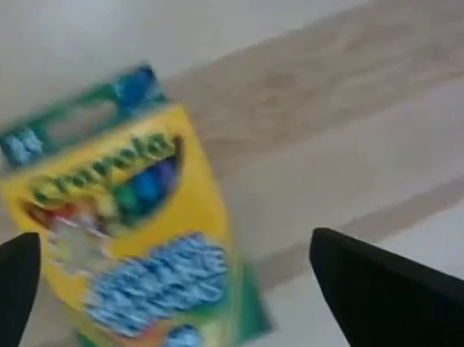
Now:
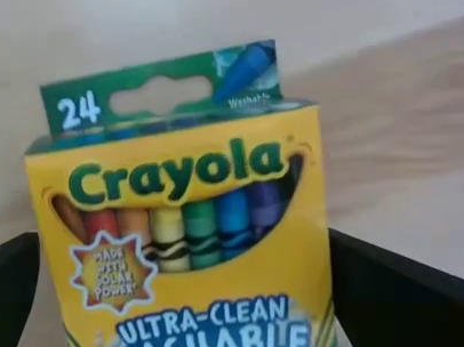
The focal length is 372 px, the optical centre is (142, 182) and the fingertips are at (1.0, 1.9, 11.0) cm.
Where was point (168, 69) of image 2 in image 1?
[82, 101]
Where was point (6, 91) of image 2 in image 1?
out of view
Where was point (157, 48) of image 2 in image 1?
[67, 79]
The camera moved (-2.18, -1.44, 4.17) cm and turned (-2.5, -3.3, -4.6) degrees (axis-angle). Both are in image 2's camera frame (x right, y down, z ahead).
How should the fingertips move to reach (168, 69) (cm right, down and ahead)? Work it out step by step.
In image 1: (82, 101)
Lens distortion: small
Corrected for the turn = (82, 101) rotated by (2.5, 3.3, 4.6) degrees = (111, 81)
Disparity in x = 111 − 168 = -57 px
Pixels from centre = 111 − 142 = -31 px
Depth = (focal length × move right − pixels from centre × move ahead) ÷ disparity = (372 × (-2.18) − (-31) × 4.17) ÷ (-57) = (-810.96 − (-129.27)) ÷ (-57) = -681.69 ÷ (-57) = 12.0 cm
Right of the camera = (x − centre x) × depth ÷ focal length = (168 − 142) × 12.0 ÷ 372 = 0.8 cm
Down from the camera = (y − centre y) × depth ÷ focal length = (69 − 182) × 12.0 ÷ 372 = -3.6 cm
Offset = (right, down, depth) − fingertips = (0.8, -3.6, 12.0) − (1.0, 1.9, 11.0) = (-0.2, -5.5, 1.0) cm
Between the fingers? no
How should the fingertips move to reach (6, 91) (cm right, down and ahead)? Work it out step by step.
In image 1: out of view, so can't triangulate
Depth by eye ≈ 12.0 cm
Right of the camera = (x − centre x) × depth ÷ focal length = (6 − 142) × 12.0 ÷ 372 = -4.4 cm
Down from the camera = (y − centre y) × depth ÷ focal length = (91 − 182) × 12.0 ÷ 372 = -2.9 cm
Offset = (right, down, depth) − fingertips = (-4.4, -2.9, 12.0) − (1.0, 1.9, 11.0) = (-5.4, -4.8, 1.0) cm
Between the fingers? no
